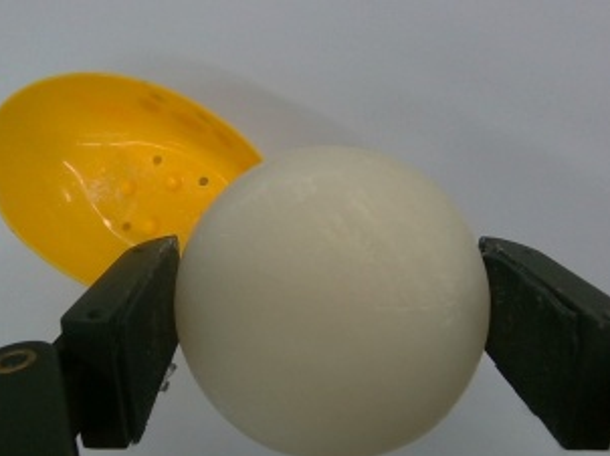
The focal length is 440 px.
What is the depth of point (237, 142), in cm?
15.9
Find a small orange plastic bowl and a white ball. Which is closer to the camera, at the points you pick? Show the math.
Small orange plastic bowl: at (112, 158), depth ~ 19.1 cm
White ball: at (332, 287), depth ~ 8.4 cm
Compare the depths: 8.4 < 19.1
Answer: white ball
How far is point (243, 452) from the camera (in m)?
0.189
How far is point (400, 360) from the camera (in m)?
0.084
